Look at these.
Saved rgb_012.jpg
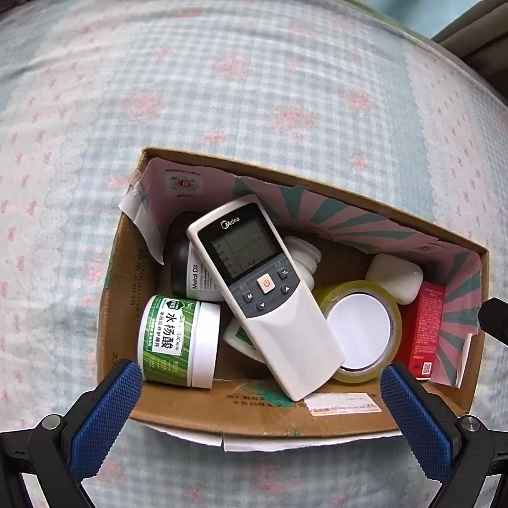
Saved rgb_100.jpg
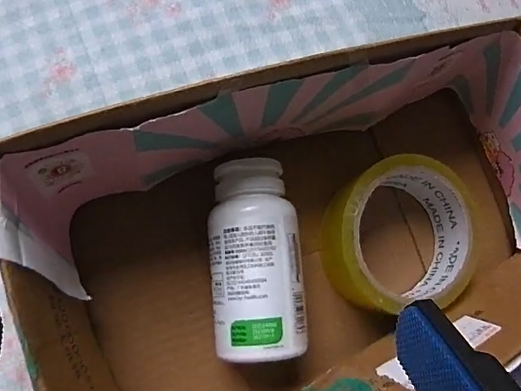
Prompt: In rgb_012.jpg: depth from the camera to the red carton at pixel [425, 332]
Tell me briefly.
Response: It's 10.2 inches away.

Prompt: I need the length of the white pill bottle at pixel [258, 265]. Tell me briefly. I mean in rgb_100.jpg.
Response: Probably 4.2 inches.

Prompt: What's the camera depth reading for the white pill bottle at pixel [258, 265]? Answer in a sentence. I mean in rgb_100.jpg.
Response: The camera is 9.0 inches from the white pill bottle at pixel [258, 265].

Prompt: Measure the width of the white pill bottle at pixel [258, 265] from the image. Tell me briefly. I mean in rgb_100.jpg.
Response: Around 1.9 inches across.

